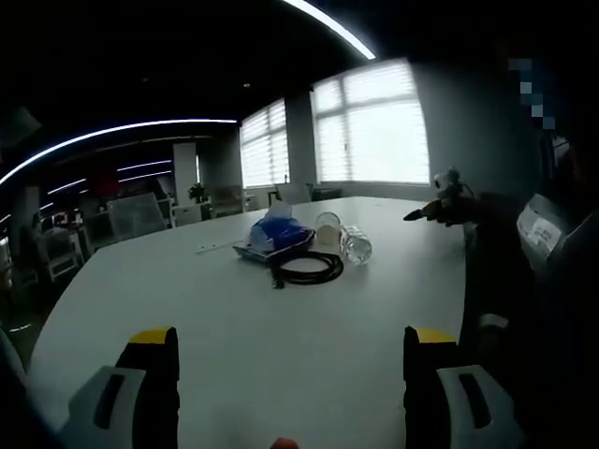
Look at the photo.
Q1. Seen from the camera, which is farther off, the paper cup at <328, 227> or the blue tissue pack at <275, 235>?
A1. the paper cup

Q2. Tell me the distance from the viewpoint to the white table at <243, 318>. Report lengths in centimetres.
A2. 22.9 centimetres

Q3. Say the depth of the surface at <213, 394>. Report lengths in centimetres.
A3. 11.6 centimetres

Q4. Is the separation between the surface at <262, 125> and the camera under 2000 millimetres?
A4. nope

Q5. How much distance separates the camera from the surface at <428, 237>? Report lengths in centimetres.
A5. 49.5 centimetres

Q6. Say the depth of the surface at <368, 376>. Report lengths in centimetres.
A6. 13.2 centimetres

